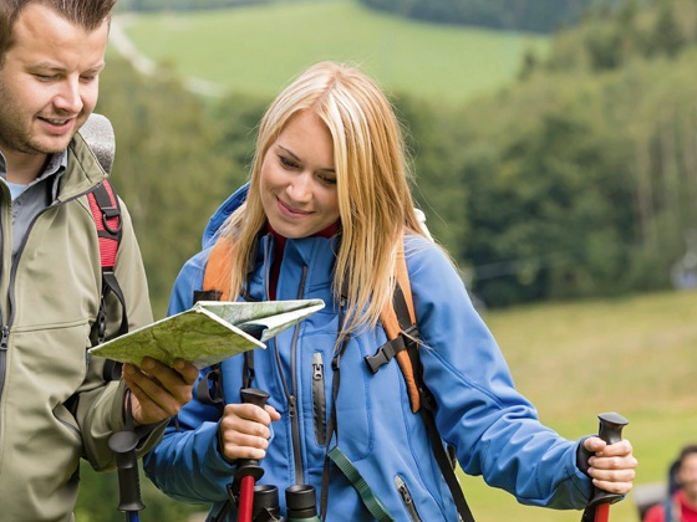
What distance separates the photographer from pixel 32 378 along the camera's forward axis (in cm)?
393

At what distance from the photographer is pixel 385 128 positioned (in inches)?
161

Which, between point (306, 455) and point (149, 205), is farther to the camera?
point (149, 205)

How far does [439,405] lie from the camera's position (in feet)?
13.5

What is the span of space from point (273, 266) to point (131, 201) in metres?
46.0

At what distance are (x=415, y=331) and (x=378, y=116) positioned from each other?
0.48 m

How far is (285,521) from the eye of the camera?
3.92 m

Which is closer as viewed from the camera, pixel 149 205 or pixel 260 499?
pixel 260 499

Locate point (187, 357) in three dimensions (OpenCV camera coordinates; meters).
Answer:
(-0.32, 0.19, 3.72)

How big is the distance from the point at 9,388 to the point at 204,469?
456mm

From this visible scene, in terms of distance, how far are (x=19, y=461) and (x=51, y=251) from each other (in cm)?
45

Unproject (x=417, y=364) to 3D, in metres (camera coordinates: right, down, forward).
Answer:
(0.15, 0.23, 4.14)

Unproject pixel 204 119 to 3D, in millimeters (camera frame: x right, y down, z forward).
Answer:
(-4222, -4150, 55257)

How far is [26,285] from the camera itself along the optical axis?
3969mm

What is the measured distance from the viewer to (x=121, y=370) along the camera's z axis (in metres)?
4.12

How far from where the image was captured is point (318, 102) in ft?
13.2

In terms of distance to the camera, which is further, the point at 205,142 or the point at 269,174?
the point at 205,142

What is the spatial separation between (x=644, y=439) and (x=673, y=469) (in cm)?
5211

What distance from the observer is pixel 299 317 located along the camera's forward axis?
3710mm

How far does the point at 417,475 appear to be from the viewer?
4.07m

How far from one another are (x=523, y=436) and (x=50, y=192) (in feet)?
3.76
